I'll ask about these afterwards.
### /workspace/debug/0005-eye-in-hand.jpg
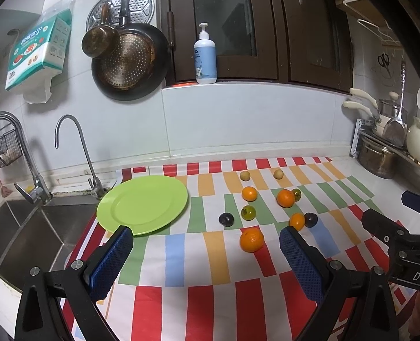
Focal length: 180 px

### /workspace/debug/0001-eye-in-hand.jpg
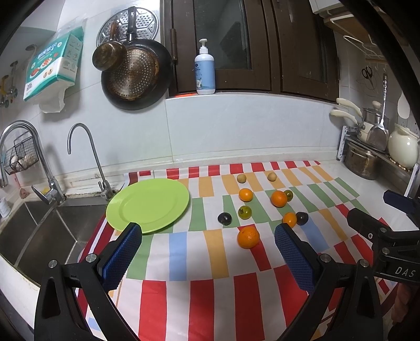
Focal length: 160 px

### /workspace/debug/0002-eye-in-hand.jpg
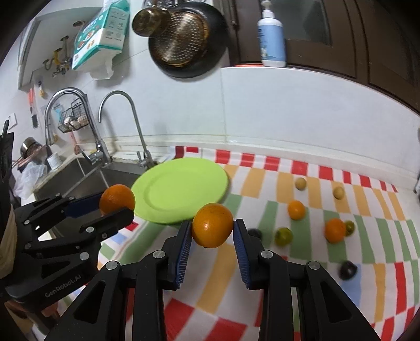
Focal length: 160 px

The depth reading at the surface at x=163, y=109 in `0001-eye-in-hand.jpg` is 17.3 inches.
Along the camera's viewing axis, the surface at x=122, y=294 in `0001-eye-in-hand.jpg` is 7.2 inches out.
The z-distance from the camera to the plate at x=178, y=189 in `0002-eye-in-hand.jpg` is 13.9 inches.
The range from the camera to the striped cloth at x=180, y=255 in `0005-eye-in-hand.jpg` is 10.5 inches.
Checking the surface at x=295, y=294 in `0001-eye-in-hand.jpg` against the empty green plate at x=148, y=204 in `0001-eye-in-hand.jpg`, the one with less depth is the surface at x=295, y=294 in `0001-eye-in-hand.jpg`.
